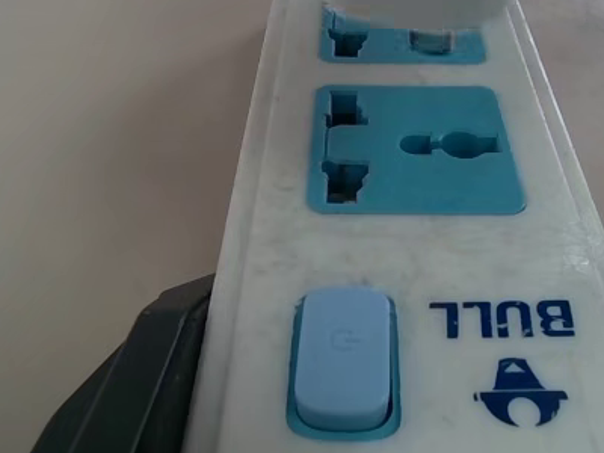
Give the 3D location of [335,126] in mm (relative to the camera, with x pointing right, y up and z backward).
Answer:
(6, 17, -103)

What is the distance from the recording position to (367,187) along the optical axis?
0.09 metres

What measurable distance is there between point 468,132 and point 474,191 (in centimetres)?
1.4

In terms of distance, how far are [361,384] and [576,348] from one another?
0.03m

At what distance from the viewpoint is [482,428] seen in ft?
0.22

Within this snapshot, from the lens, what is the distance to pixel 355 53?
121 millimetres

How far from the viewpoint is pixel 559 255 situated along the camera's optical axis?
0.266 ft

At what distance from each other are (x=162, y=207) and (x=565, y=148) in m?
0.08

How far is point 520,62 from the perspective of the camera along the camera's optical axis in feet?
0.38

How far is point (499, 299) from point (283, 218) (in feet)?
0.11

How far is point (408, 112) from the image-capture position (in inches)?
4.08

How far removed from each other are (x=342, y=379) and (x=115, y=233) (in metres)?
0.08

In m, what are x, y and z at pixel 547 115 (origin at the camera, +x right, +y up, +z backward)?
(0.043, 0.020, -0.103)

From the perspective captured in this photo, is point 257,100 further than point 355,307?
Yes

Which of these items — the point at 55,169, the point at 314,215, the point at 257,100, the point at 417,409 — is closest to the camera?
the point at 417,409

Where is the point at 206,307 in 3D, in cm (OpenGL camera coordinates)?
(-1.3, -1.1, -8.3)

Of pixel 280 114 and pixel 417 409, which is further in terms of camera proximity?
pixel 280 114

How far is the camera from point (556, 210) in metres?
0.09

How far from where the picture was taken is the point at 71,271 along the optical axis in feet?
0.40

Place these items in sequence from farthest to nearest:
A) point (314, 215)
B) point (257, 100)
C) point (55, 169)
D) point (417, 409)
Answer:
point (55, 169) > point (257, 100) > point (314, 215) > point (417, 409)

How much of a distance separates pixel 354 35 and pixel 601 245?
6.7 cm

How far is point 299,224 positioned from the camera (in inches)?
3.47

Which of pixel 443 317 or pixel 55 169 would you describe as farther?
pixel 55 169
